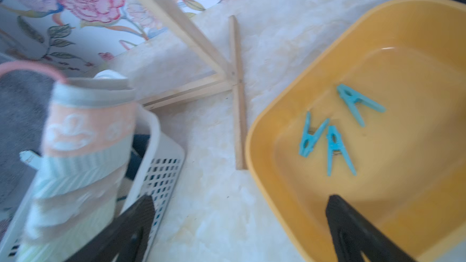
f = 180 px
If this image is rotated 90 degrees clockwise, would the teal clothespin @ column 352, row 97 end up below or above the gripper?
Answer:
below
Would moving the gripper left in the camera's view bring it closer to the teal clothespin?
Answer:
no
